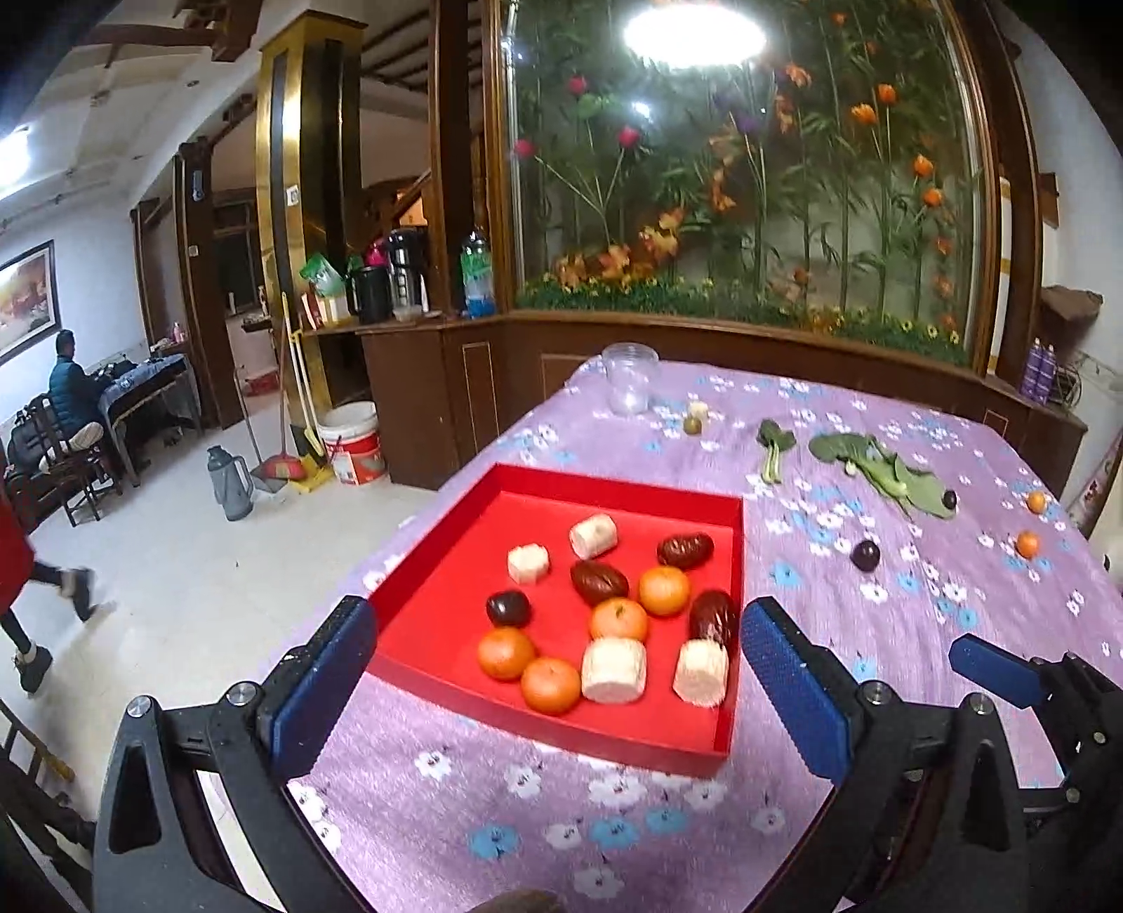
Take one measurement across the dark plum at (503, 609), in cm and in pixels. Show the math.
Real size ≈ 3.0 cm
Opposite edges: (486, 609), (531, 609)
Size in the image = 531 − 486 = 45 px
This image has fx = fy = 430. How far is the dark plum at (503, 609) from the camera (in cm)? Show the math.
Depth = focal length × real size / size in the image = 430 × 3.0 / 45 = 28.7 cm
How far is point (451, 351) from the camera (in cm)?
151.5
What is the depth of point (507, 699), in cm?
22.8
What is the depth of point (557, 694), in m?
0.214
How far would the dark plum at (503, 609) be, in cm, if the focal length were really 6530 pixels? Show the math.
Depth = focal length × real size / size in the image = 6530 × 3.0 / 45 = 435.3 cm
